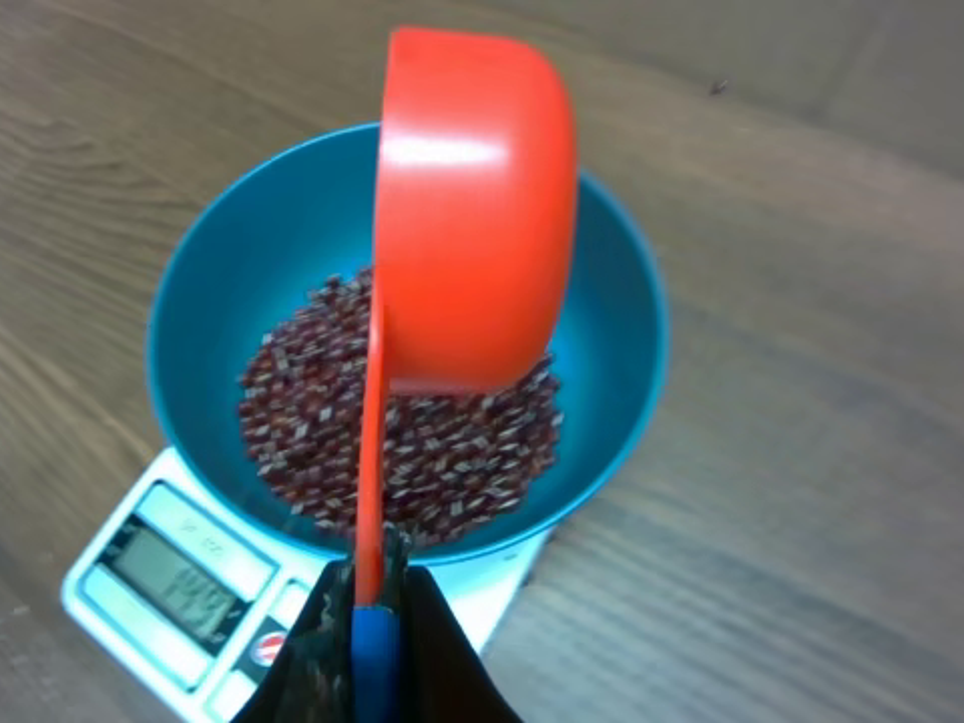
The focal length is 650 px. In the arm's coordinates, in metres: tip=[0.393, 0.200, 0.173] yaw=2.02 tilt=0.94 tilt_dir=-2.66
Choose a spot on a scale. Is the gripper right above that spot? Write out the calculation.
Scale: at (187, 585)
Going straight down, the gripper lands at: (393, 597)
Error right in the image ~ -0.090 m
Error up in the image ~ 0.030 m
Image right, in the arm's axes = (cos(yaw), sin(yaw)) = (cos(2.02), sin(2.02)) = (-0.434, 0.901)
Image up, in the arm's axes = (-sin(yaw), cos(yaw)) = (-0.901, -0.434)
Move = error right * image right + error up * image up = -0.090 * (-0.434, 0.901) + 0.030 * (-0.901, -0.434) = (0.012, -0.094) m
Target = tip + move = (0.393, 0.200) + (0.012, -0.094) = (0.405, 0.106) m
Distance to move = sqrt(0.012**2 + (-0.094)**2) = 0.095 m
Lined up (within 0.02 m)? 0.095 >= 0.02, so no
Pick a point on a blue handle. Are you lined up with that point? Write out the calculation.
Blue handle: at (374, 623)
Going straight down, the gripper lands at: (393, 597)
Error right in the image ~ -0.001 m
Error up in the image ~ -0.006 m
Image right, in the arm's axes = (cos(yaw), sin(yaw)) = (cos(2.02), sin(2.02)) = (-0.434, 0.901)
Image up, in the arm's axes = (-sin(yaw), cos(yaw)) = (-0.901, -0.434)
Move = error right * image right + error up * image up = -0.001 * (-0.434, 0.901) + (-0.006) * (-0.901, -0.434) = (0.006, 0.002) m
Target = tip + move = (0.393, 0.200) + (0.006, 0.002) = (0.399, 0.202) m
Distance to move = sqrt(0.006**2 + 0.002**2) = 0.006 m
Lined up (within 0.02 m)? 0.006 < 0.02, so yes
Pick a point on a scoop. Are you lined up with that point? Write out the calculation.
Scoop: at (476, 153)
Going straight down, the gripper lands at: (393, 597)
Error right in the image ~ 0.014 m
Error up in the image ~ 0.053 m
Image right, in the arm's axes = (cos(yaw), sin(yaw)) = (cos(2.02), sin(2.02)) = (-0.434, 0.901)
Image up, in the arm's axes = (-sin(yaw), cos(yaw)) = (-0.901, -0.434)
Move = error right * image right + error up * image up = 0.014 * (-0.434, 0.901) + 0.053 * (-0.901, -0.434) = (-0.054, -0.010) m
Target = tip + move = (0.393, 0.200) + (-0.054, -0.010) = (0.339, 0.190) m
Distance to move = sqrt((-0.054)**2 + (-0.010)**2) = 0.055 m
Lined up (within 0.02 m)? 0.055 >= 0.02, so no
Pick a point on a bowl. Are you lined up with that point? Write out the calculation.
Bowl: at (282, 233)
Going straight down, the gripper lands at: (393, 597)
Error right in the image ~ -0.052 m
Error up in the image ~ 0.157 m
Image right, in the arm's axes = (cos(yaw), sin(yaw)) = (cos(2.02), sin(2.02)) = (-0.434, 0.901)
Image up, in the arm's axes = (-sin(yaw), cos(yaw)) = (-0.901, -0.434)
Move = error right * image right + error up * image up = -0.052 * (-0.434, 0.901) + 0.157 * (-0.901, -0.434) = (-0.119, -0.115) m
Target = tip + move = (0.393, 0.200) + (-0.119, -0.115) = (0.274, 0.085) m
Distance to move = sqrt((-0.119)**2 + (-0.115)**2) = 0.165 m
Lined up (within 0.02 m)? 0.165 >= 0.02, so no
